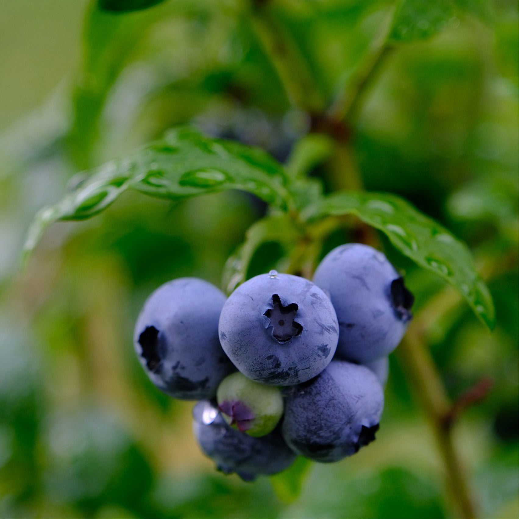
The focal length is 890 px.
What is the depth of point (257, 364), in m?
0.111
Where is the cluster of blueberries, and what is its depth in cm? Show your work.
Position in the image: (279, 360)
Endpoints: (157, 384), (403, 330)
Size in the image = √((403 − 157)² + (384 − 330)²) = 252 px
Physical size ≈ 3.4 cm
Distance = focal length × physical size / size in the image = 890 × 3.4 / 252 = 12.0 cm
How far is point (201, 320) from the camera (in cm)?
12.0
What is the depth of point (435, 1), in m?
0.145
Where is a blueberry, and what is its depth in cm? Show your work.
Position in the image: (279, 329)
Endpoints: (222, 313), (335, 344)
Size in the image = √((335 − 222)² + (344 − 313)²) = 117 px
Physical size ≈ 1.5 cm
Distance = focal length × physical size / size in the image = 890 × 1.5 / 117 = 11.4 cm
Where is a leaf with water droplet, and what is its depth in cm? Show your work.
Position in the image: (172, 176)
Endpoints: (37, 216), (279, 164)
Size in the image = √((279 − 37)² + (216 − 164)²) = 248 px
Physical size ≈ 3.5 cm
Distance = focal length × physical size / size in the image = 890 × 3.5 / 248 = 12.6 cm
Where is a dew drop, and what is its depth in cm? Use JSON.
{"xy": [203, 178], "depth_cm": 12.4}
